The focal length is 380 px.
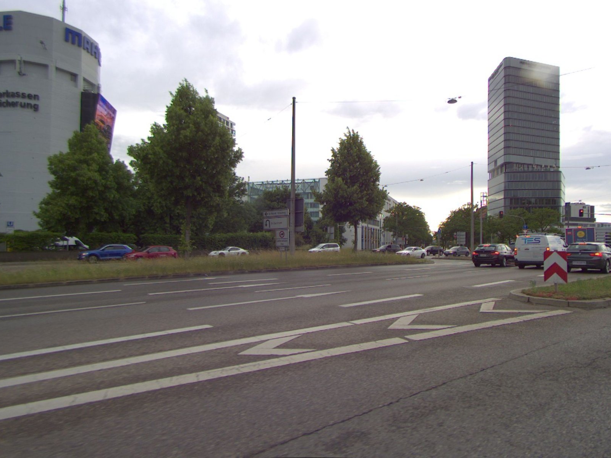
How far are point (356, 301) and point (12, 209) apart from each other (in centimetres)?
6481

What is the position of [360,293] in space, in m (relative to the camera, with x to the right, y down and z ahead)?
(1.38, 1.55, 9.35)

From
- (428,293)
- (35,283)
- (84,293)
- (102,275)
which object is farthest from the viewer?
(102,275)

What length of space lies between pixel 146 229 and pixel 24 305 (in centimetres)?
3503

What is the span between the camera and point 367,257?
2692 cm

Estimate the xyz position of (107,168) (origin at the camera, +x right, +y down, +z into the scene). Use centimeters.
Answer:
(-1938, -568, 3714)

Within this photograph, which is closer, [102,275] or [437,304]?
[437,304]

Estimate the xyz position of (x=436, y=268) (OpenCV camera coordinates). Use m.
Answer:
(6.40, 1.84, 18.29)

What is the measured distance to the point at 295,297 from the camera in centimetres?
886

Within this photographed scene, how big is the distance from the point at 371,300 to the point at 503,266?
12897mm

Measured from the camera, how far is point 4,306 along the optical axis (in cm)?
834

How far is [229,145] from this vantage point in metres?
21.3

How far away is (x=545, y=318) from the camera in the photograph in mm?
6477

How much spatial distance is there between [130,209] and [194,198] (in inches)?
855

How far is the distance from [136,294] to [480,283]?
9.97m

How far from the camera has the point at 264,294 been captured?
31.2 feet

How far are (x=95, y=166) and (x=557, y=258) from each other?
39.6m

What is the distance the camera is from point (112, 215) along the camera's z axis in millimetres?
38551

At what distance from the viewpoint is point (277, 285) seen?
11.4 m

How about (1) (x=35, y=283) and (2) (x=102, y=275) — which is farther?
(2) (x=102, y=275)

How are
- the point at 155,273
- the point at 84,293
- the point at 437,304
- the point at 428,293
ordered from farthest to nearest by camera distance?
the point at 155,273, the point at 84,293, the point at 428,293, the point at 437,304

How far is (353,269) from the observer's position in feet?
58.8

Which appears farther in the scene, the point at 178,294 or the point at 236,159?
the point at 236,159
